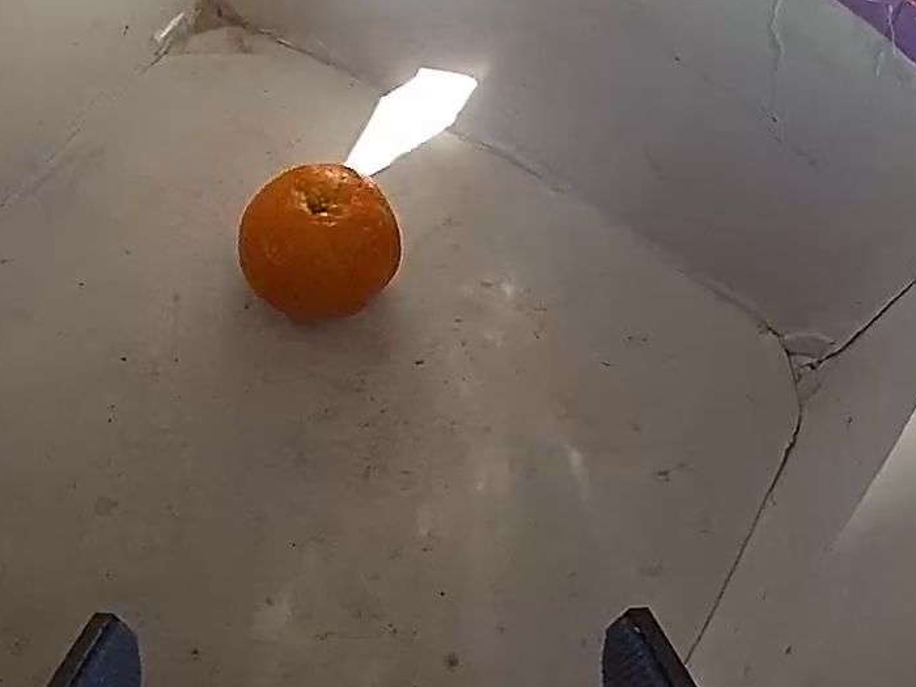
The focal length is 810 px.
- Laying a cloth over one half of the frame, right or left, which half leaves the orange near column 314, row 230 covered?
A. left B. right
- A. left
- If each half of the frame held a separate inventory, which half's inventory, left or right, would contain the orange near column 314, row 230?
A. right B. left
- B. left
